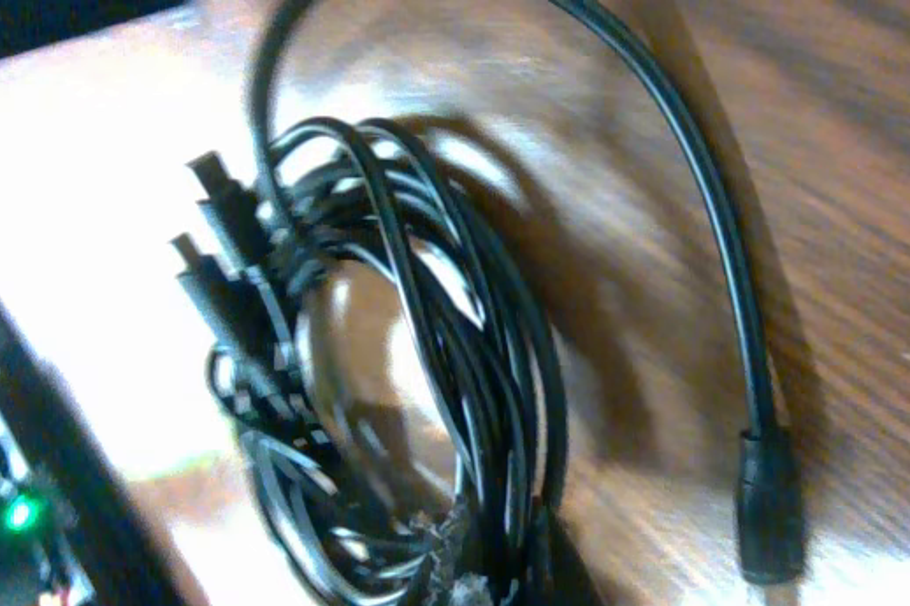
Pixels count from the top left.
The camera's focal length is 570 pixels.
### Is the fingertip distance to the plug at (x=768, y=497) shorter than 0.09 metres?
Yes.

